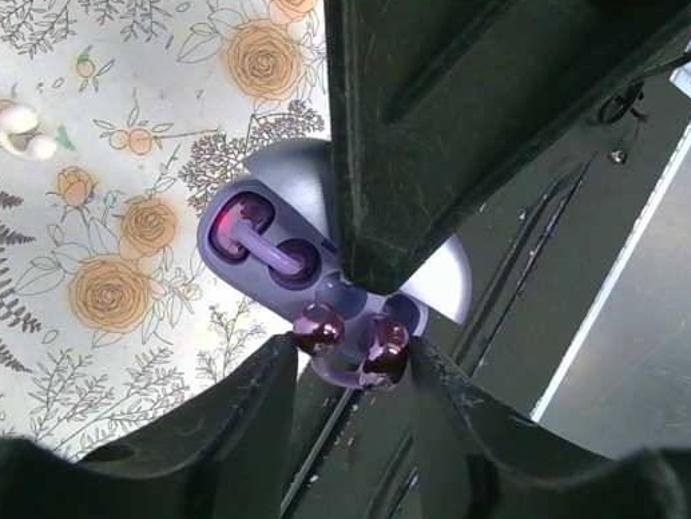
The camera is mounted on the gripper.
Question: What depth does the camera see the point at [182, 10] at in m? Leave out the unit.
Answer: 0.294

Question: Please tell me the depth of the point at [508, 249] as seen from the camera. Use m. Leave out the unit.
Answer: 0.368

Question: Is the point at [453, 159] more remote from the camera than the point at [249, 130]? Return a boolean.
Answer: False

Question: For this image, determine the depth of the point at [210, 518]. Use m. Leave out the unit.
Answer: 0.062

